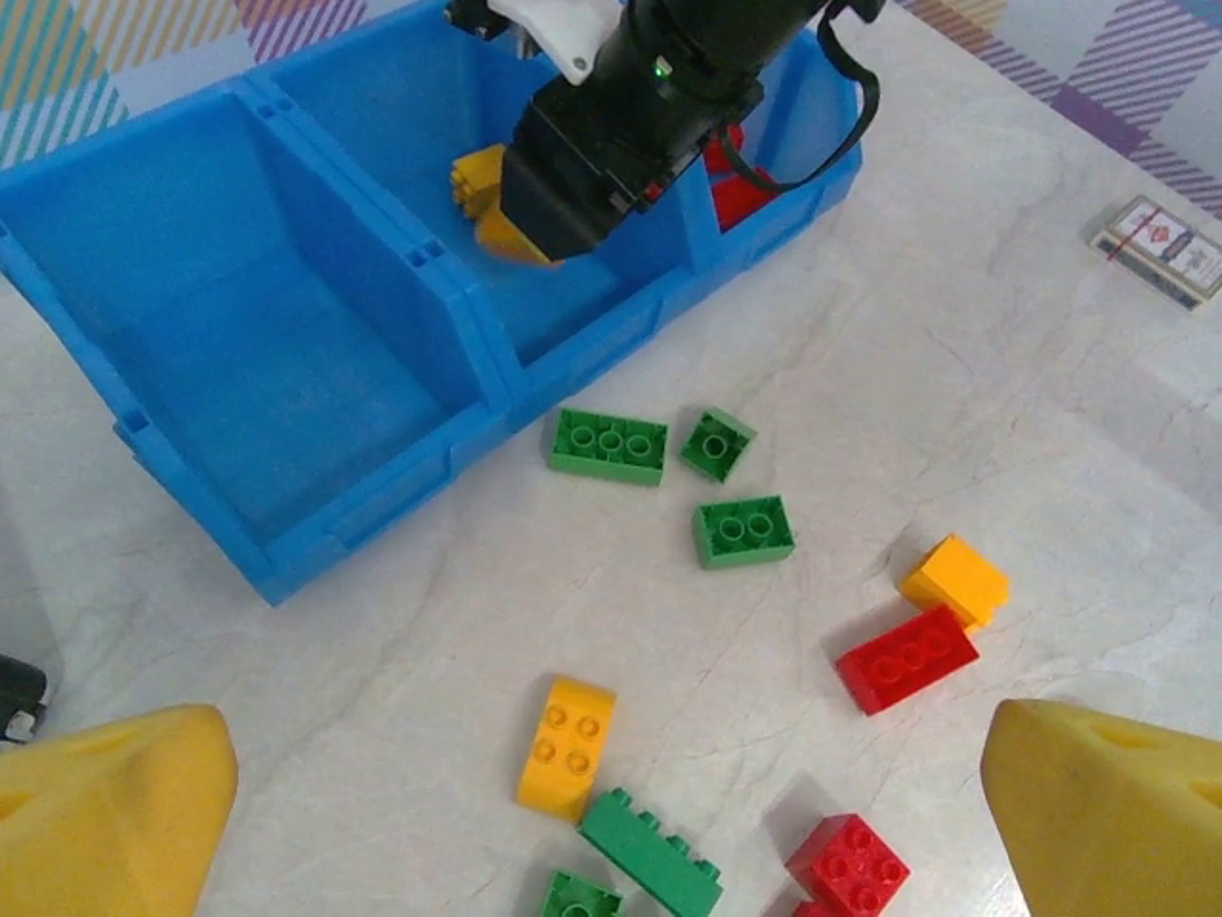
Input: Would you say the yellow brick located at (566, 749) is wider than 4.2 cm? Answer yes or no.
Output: no
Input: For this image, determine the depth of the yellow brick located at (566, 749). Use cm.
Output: 34.7 cm
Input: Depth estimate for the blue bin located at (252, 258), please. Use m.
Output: 0.484 m
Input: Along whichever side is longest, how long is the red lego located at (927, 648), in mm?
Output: 67 mm
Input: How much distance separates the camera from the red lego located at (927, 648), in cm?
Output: 37.9 cm
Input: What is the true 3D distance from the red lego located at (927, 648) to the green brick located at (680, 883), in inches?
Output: 6.7 in
